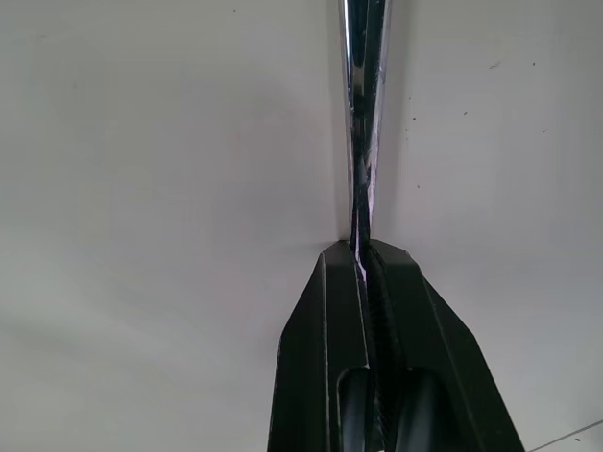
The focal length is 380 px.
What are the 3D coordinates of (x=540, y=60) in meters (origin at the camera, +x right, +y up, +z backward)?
(0.053, 0.037, -0.084)

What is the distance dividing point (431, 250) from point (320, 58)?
6.0cm

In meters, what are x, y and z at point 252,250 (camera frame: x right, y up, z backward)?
(-0.013, -0.007, -0.099)

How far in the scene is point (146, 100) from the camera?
7.8 cm

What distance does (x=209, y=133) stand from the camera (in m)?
0.083

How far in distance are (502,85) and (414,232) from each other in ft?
0.132

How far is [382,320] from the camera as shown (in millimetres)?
69

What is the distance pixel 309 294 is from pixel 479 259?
2.52 inches

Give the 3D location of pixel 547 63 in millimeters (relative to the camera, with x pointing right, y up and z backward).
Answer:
(55, 36, -84)

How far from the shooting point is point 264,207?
0.093 m

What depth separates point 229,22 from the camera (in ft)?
0.236

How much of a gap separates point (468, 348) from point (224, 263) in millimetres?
62

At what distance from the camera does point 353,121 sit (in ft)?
0.262

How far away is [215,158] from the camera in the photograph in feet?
0.281

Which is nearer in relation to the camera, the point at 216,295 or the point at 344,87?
the point at 344,87

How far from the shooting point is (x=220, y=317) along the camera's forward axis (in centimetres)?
11.1

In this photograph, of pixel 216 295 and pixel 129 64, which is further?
pixel 216 295

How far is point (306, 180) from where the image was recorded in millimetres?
90

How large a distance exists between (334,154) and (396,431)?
0.188ft

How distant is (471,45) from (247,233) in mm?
66
